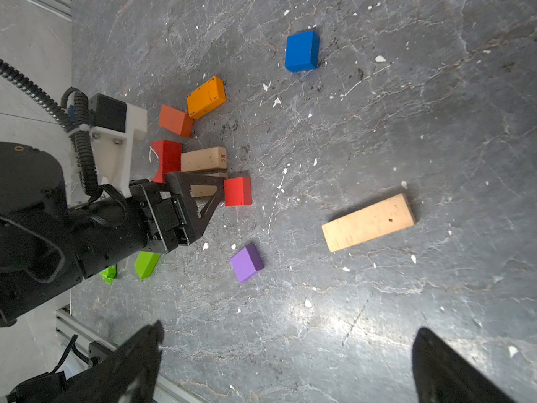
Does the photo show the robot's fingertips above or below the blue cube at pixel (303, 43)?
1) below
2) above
1
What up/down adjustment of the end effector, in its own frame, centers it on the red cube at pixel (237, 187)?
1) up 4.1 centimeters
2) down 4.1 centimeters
2
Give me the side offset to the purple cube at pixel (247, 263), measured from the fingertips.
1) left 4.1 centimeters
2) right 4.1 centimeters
1
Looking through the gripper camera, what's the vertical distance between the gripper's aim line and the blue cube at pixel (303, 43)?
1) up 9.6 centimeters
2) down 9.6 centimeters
1
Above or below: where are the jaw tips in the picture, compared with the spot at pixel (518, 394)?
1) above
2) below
1
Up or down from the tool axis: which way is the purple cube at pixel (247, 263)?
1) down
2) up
1
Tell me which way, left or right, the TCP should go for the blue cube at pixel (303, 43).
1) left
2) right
2
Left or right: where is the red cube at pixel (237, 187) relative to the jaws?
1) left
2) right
1
